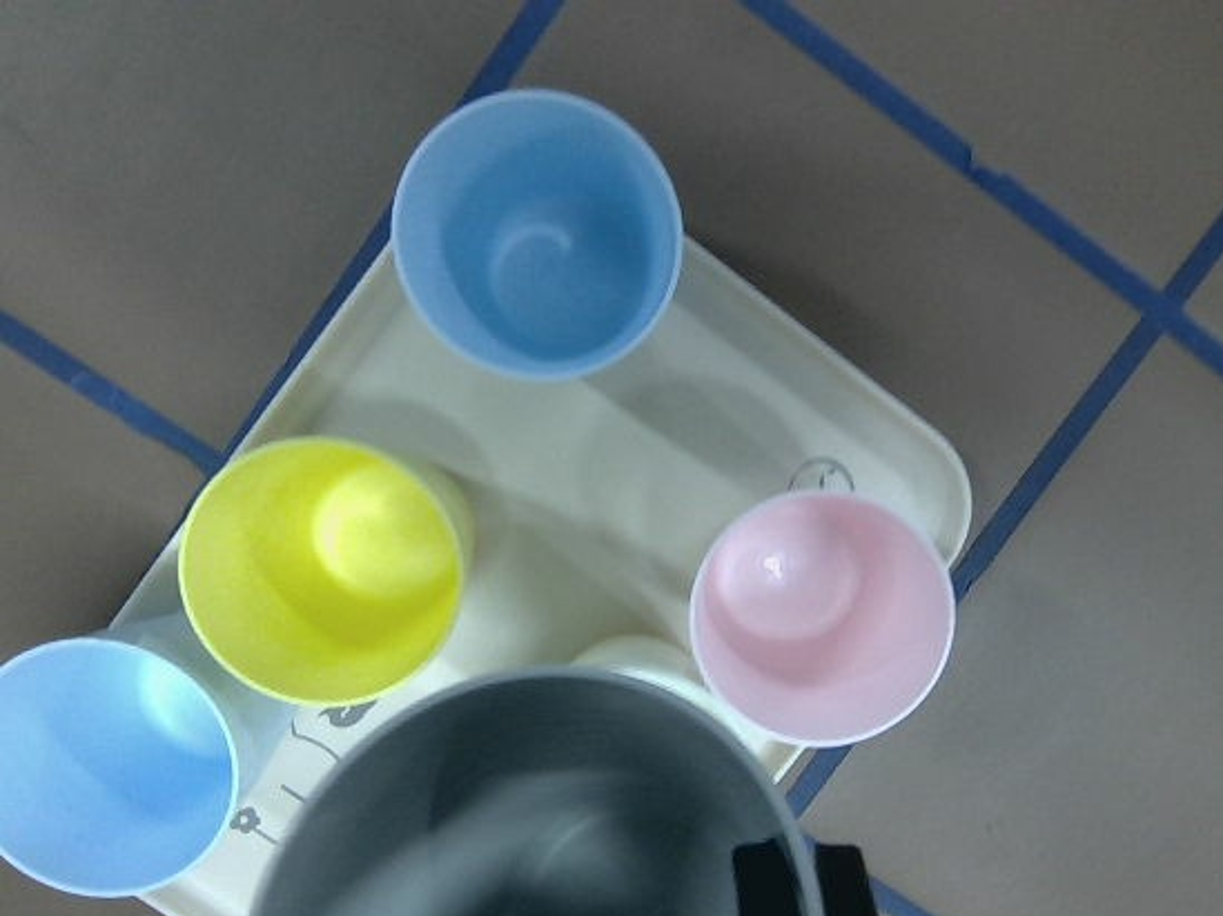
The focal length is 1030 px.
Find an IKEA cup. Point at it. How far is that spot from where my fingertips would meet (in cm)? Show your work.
Where the fingertips would meet: at (798, 908), depth: about 16.0 cm
IKEA cup: at (319, 551), depth: about 32.2 cm
Forward = object depth - fingertip depth = 32.2 - 16.0 = 16.2 cm
Right of the fingertips: about -13.8 cm
Down from the fingertips: about -5.3 cm
Distance = sqrt(forward^2 + right^2 + down^2) = sqrt(16.2^2 + (-13.8)^2 + (-5.3)^2) = 21.9 cm
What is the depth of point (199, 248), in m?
0.335
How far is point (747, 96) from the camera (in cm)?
34.0
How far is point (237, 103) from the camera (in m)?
0.329
